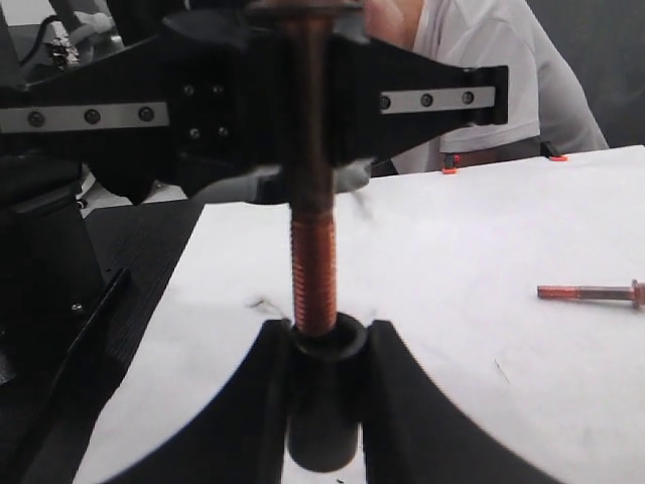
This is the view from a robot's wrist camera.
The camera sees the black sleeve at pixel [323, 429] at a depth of 10.1 cm.
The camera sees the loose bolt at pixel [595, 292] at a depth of 37.1 cm.
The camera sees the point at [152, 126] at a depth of 15.0 cm.
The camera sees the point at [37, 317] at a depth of 38.1 cm.
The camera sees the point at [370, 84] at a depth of 9.2 cm.
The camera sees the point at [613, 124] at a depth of 123.4 cm.
